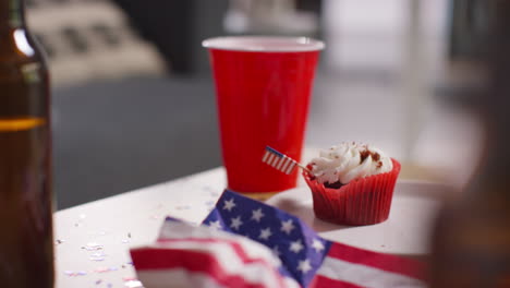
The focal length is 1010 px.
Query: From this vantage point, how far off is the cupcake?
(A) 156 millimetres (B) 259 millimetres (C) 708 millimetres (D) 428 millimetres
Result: (C)
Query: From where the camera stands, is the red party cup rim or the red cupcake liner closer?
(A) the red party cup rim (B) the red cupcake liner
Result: (B)
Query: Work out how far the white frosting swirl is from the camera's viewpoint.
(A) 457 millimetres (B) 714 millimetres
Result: (B)
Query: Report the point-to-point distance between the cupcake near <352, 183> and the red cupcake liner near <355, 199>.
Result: 13 millimetres
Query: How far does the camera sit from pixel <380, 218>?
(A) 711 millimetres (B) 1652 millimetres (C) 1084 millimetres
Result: (A)
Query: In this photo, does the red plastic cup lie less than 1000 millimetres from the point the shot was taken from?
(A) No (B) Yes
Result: (B)
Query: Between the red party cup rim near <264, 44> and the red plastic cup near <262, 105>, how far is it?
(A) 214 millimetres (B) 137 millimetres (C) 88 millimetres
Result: (C)
